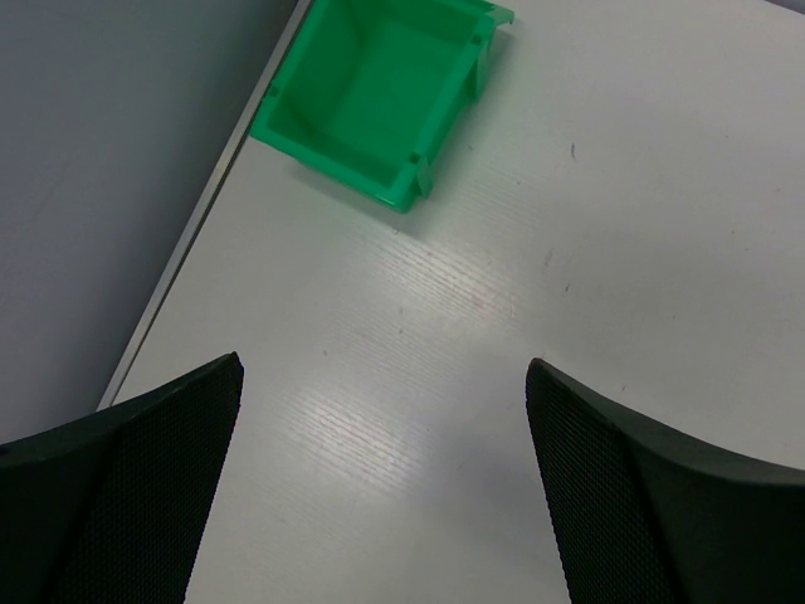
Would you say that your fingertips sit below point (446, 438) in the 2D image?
No.
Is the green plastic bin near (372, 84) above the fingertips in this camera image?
Yes.
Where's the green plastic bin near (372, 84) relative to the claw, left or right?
Left!
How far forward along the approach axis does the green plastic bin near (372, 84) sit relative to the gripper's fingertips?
Looks like 32.4 cm.
